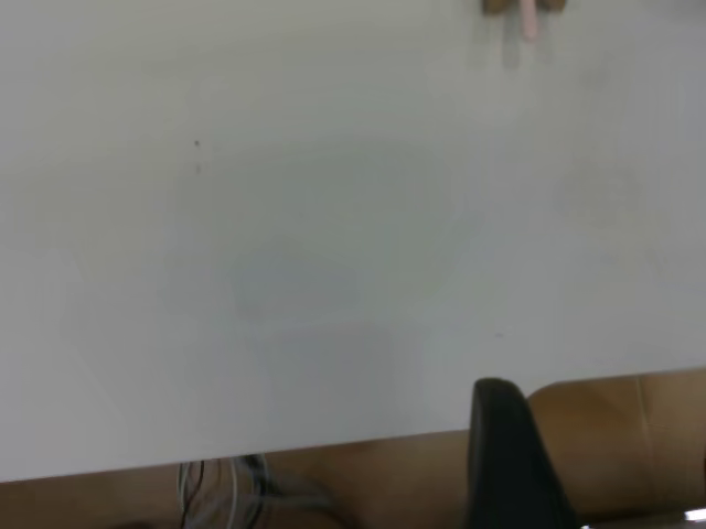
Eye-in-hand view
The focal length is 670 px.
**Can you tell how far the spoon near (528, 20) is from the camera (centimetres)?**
52.8 cm

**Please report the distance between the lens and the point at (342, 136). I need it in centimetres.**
51.6 cm

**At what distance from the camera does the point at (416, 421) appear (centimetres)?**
46.1 cm

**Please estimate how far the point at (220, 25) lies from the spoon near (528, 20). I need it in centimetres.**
24.3 cm

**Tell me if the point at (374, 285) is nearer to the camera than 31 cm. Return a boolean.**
false

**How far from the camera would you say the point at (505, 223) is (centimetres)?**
49.4 cm

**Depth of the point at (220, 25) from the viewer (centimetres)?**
54.3 cm

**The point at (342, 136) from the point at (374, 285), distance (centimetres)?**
12.0 cm

